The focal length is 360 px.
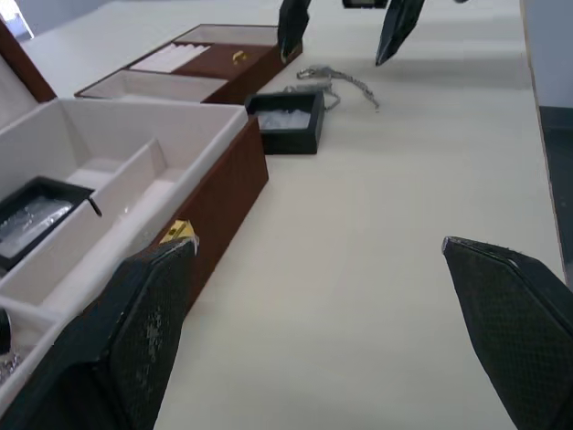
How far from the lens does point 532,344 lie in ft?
0.21

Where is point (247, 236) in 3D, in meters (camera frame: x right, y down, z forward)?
(-0.024, 0.014, 0.223)

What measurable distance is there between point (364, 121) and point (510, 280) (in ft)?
0.82

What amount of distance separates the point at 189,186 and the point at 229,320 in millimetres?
70

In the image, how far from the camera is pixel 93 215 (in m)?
0.22

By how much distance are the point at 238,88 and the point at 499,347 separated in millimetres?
320

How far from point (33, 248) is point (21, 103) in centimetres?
13.9

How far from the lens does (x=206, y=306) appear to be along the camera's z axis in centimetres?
18.9

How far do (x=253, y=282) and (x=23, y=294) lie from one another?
11.9cm

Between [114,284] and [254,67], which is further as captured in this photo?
[254,67]

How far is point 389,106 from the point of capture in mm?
314

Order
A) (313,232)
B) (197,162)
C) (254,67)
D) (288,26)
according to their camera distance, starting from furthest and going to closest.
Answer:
(254,67) → (288,26) → (313,232) → (197,162)

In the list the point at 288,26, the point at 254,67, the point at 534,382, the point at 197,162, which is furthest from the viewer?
the point at 254,67

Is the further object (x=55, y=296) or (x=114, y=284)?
(x=55, y=296)

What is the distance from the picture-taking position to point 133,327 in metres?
0.06

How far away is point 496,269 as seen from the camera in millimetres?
76

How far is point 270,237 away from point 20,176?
7.38 inches

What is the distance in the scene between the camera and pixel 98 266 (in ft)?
0.70

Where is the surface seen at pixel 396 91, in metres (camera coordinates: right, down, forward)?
(0.102, -0.115, 0.332)

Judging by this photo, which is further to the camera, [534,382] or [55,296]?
[55,296]

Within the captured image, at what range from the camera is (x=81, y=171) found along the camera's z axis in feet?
0.97

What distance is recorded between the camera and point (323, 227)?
220 millimetres

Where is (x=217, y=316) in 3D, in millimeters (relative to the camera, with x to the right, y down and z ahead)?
(-35, 52, 184)
